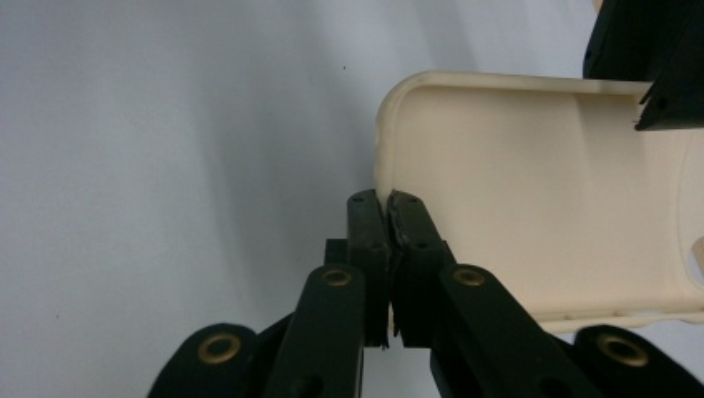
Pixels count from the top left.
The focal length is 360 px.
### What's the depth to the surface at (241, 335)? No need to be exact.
~6 cm

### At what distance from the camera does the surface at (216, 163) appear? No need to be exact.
~16 cm

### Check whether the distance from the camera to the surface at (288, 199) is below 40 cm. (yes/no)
yes

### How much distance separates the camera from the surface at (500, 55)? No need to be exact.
~25 cm

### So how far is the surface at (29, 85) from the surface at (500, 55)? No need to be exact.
~26 cm

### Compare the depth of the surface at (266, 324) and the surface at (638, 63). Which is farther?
the surface at (266, 324)

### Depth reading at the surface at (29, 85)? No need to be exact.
~14 cm

